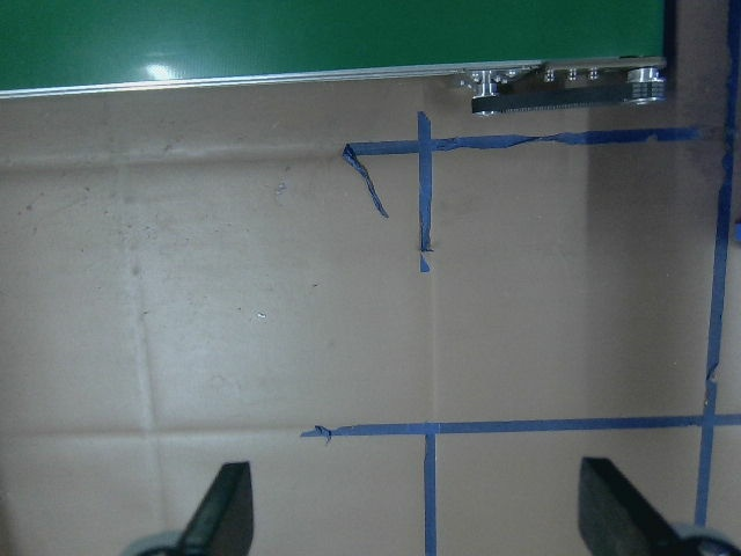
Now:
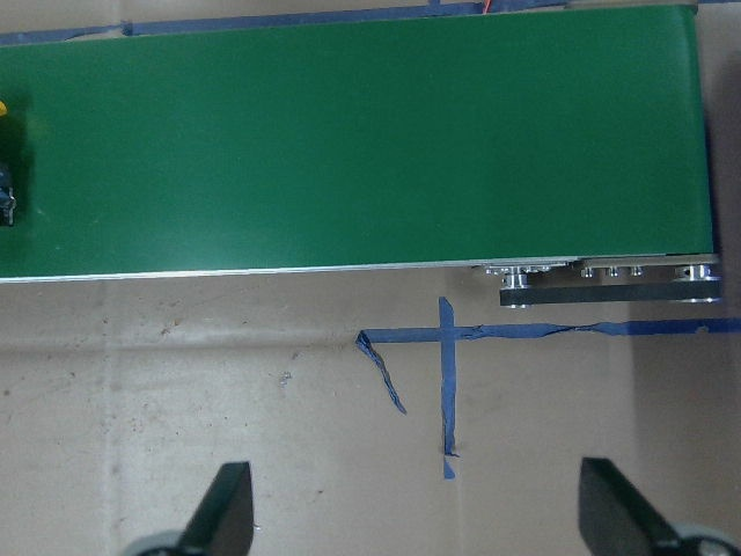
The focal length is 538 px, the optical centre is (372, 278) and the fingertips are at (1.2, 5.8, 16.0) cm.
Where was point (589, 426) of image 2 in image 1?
[547, 226]
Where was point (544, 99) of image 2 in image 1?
out of view
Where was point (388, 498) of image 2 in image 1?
[373, 289]
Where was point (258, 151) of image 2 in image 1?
out of view
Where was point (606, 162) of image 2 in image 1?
out of view
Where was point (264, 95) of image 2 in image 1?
out of view
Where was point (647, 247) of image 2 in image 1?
[604, 49]
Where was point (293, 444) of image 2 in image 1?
[290, 245]
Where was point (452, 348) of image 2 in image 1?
[429, 158]
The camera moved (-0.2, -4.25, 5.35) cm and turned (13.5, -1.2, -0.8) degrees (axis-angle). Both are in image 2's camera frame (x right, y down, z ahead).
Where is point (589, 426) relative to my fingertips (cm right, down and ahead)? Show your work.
Match in image 1: (547, 226)
Lens distortion: small
With the camera's turn undone = (547, 226) rotated by (-13.5, 1.2, 0.8) degrees = (560, 356)
Shift in y = 356 - 426 = -70 px
Pixels from centre = 356 - 278 = 78 px
Depth = (focal length * move down - pixels from centre * move ahead) / shift = (538 * (-4.25) - 78 * 5.35) / (-70) = (-2286.5 - 417.3) / (-70) = -2703.8 / (-70) = 38.6 cm
Right of the camera = (x - centre x) * depth / focal length = (589 - 372) * 38.6 / 538 = 15.6 cm
Down from the camera = (y - centre y) * depth / focal length = (426 - 278) * 38.6 / 538 = 10.6 cm
Offset = (right, down, depth) - fingertips = (15.6, 10.6, 38.6) - (1.2, 5.8, 16.0) = (14.4, 4.8, 22.6) cm
Between the fingers? no
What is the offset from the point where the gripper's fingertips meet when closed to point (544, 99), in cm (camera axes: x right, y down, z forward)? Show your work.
Match in image 1: out of view, so can't triangulate
Depth ≈ 32.4 cm
Right of the camera = (x - centre x) * depth / focal length = (544 - 372) * 32.4 / 538 = 10.4 cm
Down from the camera = (y - centre y) * depth / focal length = (99 - 278) * 32.4 / 538 = -10.8 cm
Offset = (right, down, depth) - fingertips = (10.4, -10.8, 32.4) - (1.2, 5.8, 16.0) = (9.2, -16.6, 16.4) cm
Between the fingers? no
